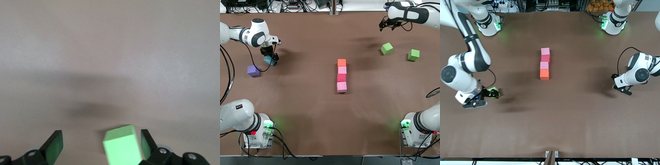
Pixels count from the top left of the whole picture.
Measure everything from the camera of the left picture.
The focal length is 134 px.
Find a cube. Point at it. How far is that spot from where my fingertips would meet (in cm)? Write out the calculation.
Where the fingertips would meet: at (102, 131), depth ~ 16.4 cm
Cube: at (121, 148), depth ~ 24.1 cm
Ahead = object depth - fingertip depth = 24.1 - 16.4 = 7.7 cm
Right of the fingertips ~ 3.1 cm
Down from the fingertips ~ 5.9 cm
Distance = sqrt(ahead**2 + right**2 + down**2) = sqrt(7.7**2 + 3.1**2 + 5.9**2) = 10.2 cm
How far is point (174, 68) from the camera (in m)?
0.284
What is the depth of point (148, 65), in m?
0.289
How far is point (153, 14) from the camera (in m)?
0.281
